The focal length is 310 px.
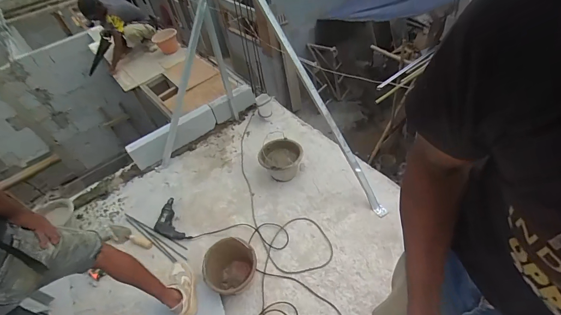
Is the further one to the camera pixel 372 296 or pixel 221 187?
pixel 221 187

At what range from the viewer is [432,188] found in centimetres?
41.4

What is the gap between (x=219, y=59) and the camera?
212.6 centimetres

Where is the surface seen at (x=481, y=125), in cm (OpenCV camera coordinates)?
(15.2, -2.4, 23.4)

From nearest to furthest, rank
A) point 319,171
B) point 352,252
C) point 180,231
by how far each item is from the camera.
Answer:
1. point 352,252
2. point 180,231
3. point 319,171

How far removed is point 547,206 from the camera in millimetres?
213

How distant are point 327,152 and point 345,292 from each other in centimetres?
80.0

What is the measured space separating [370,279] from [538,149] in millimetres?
1304

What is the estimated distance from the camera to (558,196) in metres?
0.202

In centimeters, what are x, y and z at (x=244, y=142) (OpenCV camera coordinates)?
(-23.4, -9.8, 202.9)

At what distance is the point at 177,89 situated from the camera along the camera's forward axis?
2.643 metres

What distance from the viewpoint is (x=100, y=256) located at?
1.040 metres

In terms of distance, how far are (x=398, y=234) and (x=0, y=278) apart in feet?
4.692

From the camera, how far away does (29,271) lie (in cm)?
75.7

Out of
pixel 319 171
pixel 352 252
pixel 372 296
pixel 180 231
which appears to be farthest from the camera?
pixel 319 171

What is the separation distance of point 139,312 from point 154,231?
411mm

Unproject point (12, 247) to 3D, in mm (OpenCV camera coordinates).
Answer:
(-626, 211, 725)

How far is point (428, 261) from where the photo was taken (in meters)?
0.427

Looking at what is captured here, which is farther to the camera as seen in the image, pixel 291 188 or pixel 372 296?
pixel 291 188

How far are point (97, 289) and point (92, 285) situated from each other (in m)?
0.029

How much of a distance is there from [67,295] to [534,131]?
184.2 cm

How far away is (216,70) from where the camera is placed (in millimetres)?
2568

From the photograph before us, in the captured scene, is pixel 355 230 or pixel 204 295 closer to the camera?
pixel 204 295
